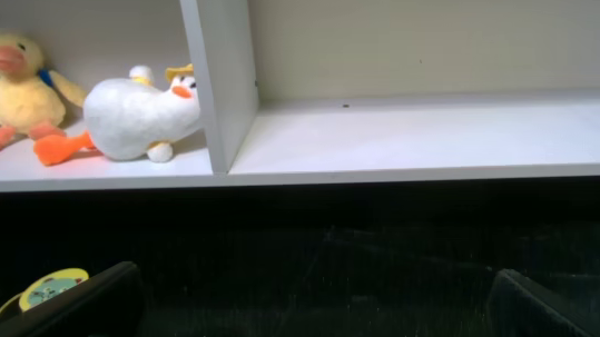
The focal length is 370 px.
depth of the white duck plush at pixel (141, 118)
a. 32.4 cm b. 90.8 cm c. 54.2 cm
a
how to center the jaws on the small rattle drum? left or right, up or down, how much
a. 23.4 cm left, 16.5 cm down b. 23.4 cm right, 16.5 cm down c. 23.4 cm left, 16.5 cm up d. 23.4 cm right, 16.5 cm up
a
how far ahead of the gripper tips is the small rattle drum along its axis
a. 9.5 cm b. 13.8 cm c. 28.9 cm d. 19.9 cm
b
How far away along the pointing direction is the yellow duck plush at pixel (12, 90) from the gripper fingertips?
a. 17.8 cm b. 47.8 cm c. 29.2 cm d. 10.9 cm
c
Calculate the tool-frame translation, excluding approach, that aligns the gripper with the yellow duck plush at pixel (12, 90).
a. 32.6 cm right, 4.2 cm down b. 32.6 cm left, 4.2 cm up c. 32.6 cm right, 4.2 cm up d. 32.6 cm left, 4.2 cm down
d
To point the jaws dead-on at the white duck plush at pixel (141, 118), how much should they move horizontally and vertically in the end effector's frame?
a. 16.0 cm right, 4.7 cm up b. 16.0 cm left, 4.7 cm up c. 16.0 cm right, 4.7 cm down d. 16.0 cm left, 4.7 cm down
d
